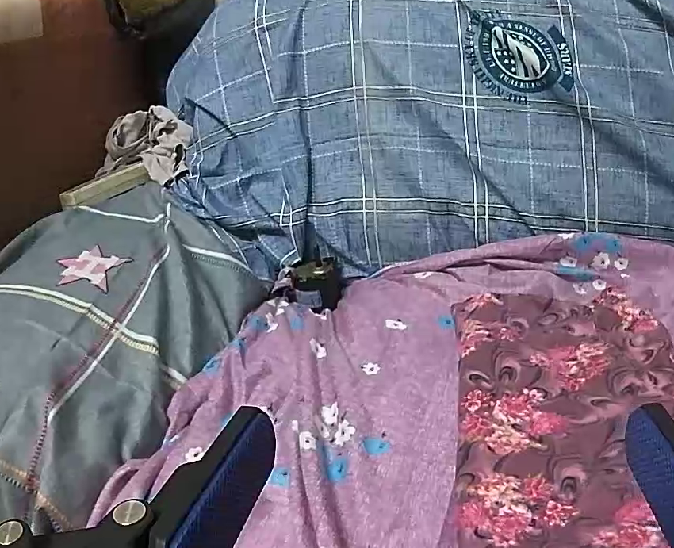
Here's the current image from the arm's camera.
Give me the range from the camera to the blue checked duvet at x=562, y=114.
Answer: 65.8 centimetres
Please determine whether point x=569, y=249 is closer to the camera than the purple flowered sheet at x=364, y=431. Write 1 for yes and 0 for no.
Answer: 0
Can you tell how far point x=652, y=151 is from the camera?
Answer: 61.4 centimetres
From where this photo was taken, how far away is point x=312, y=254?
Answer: 77.9 centimetres
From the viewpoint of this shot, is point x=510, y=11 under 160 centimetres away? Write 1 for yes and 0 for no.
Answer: 1
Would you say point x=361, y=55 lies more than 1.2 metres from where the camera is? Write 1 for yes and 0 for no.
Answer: 0
